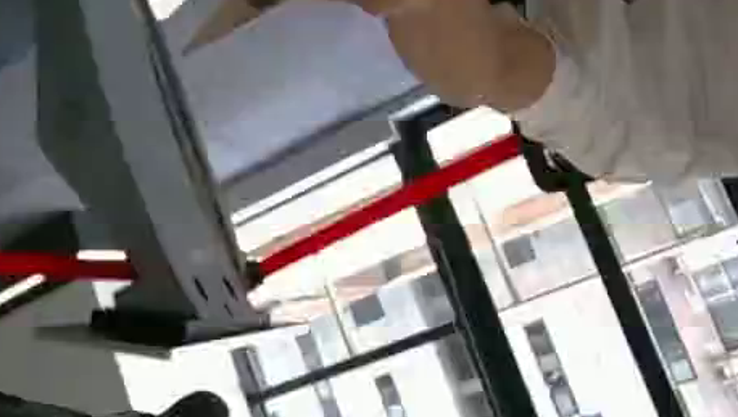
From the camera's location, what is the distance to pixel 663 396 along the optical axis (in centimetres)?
323.0

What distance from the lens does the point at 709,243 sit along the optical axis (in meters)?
3.26

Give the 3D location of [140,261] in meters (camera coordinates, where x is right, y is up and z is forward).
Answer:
(-0.434, -0.100, 1.284)

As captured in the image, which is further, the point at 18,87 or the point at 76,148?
the point at 18,87

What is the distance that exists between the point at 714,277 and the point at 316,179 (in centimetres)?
198.8

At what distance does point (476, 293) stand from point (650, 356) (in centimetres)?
84.0

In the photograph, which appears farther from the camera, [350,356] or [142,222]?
[350,356]

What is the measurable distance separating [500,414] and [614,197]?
1173 mm

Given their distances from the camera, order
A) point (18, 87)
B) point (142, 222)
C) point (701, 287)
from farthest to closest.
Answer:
point (701, 287) → point (18, 87) → point (142, 222)

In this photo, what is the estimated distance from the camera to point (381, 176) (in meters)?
3.89

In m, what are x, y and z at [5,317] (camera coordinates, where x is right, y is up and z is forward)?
(-1.847, -0.550, 3.330)

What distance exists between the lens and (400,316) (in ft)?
12.49

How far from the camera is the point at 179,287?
125.1cm

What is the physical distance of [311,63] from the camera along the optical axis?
285.7 centimetres

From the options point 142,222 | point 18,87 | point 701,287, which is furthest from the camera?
point 701,287

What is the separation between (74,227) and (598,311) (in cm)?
256.9

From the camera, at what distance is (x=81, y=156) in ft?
4.43

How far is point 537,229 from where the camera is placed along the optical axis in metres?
3.57

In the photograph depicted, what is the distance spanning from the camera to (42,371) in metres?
3.19

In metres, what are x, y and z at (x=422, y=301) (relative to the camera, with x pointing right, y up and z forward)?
(0.279, -0.508, 3.770)

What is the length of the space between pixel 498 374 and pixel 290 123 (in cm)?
160.6

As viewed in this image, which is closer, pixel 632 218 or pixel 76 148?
pixel 76 148

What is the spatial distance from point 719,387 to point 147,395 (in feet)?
8.35
